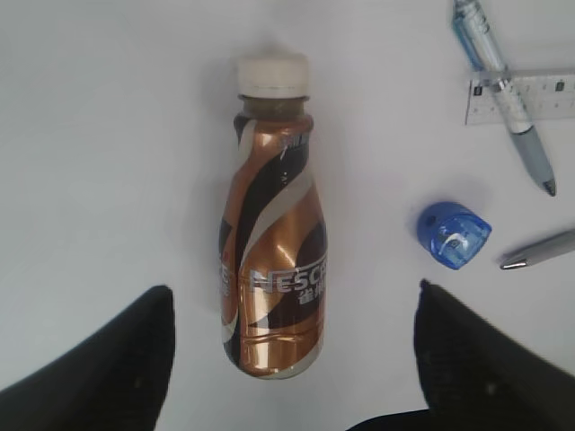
depth check: the surface at [506, 132] beyond the surface at [271, 215]?
Answer:
yes
Tell me the distance between the camera and the surface at [13, 129]. Measure in centimetres. Digits only.
Answer:
21.4
Tell me how far into the scene the surface at [280, 196] sits, measured from the camera. Measure in centimetres. Digits only.
Answer:
20.0
How far does the surface at [13, 129] sit from the surface at [506, 132] in centimetres? Digits only.
Answer:
26.5
Is the surface at [508, 207] in front of the surface at [246, 139], as seen from the camera?
Answer:
no
What's the length of the vector from the surface at [280, 196] to the surface at [246, 139] in centimetres? Digits only.
Answer:
3.0
